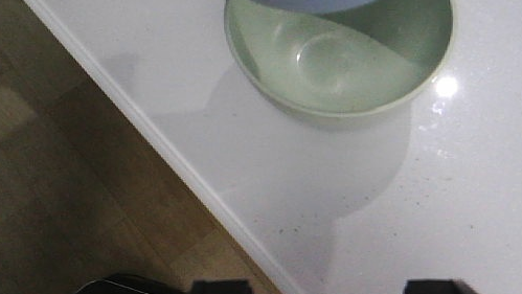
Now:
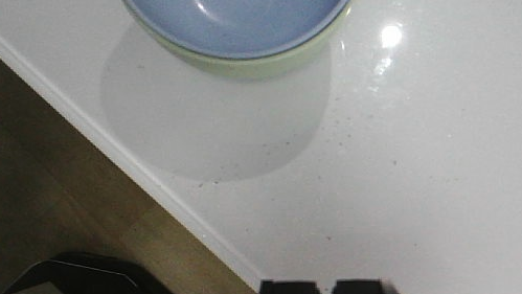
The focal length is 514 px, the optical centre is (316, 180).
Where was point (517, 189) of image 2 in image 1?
out of view
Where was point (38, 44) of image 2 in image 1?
[144, 86]
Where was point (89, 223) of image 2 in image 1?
[143, 247]
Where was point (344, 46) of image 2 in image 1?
[425, 109]
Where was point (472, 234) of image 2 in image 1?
out of view
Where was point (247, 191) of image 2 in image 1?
[323, 241]
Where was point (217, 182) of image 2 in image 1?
[295, 229]
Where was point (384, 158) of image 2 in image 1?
[460, 221]
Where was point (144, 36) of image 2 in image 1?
[240, 85]
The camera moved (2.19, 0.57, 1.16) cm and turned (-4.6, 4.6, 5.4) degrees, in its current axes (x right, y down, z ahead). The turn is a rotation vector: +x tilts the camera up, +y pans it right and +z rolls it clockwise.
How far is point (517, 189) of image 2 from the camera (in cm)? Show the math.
Match in image 1: out of view, so can't triangulate
Depth by eye ≈ 31.1 cm
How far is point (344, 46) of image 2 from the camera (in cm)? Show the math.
Match in image 1: (425, 109)
Lens distortion: small
With the camera's turn undone = (425, 109) rotated by (4.6, -4.6, -5.4) degrees = (375, 60)
Shift in x = 375 − 344 = 31 px
Pixels from centre = 375 − 316 = 59 px
Depth = (focal length × move right − pixels from centre × move ahead) / shift = (514 × 2.19 − 59 × 1.16) / 31 = (1125.66 − 68.44) / 31 = 1057.22 / 31 = 34.1 cm
